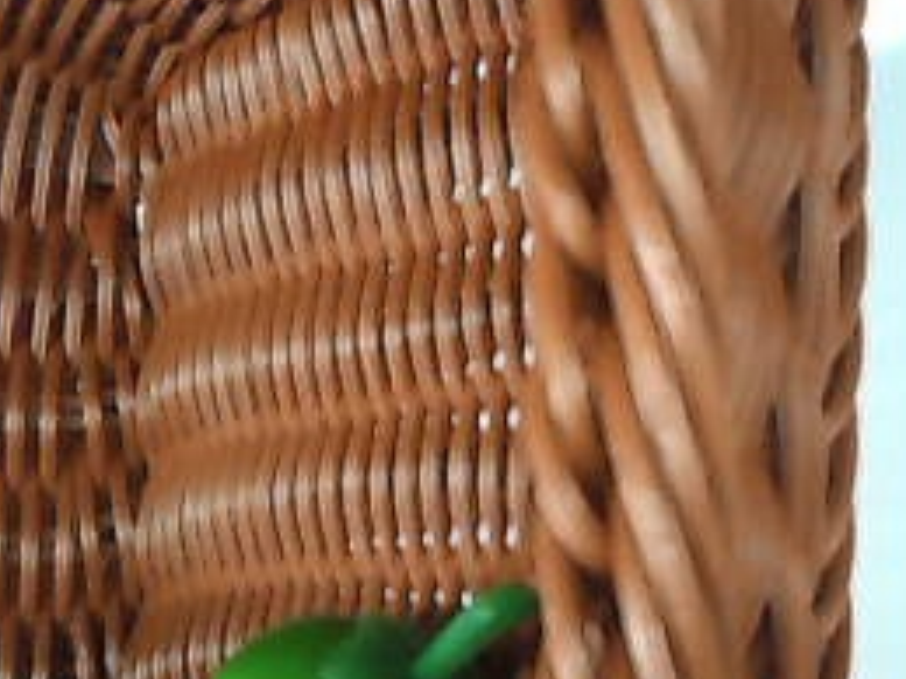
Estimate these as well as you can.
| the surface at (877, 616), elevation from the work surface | 0.0 in. |
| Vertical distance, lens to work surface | 11.5 in. |
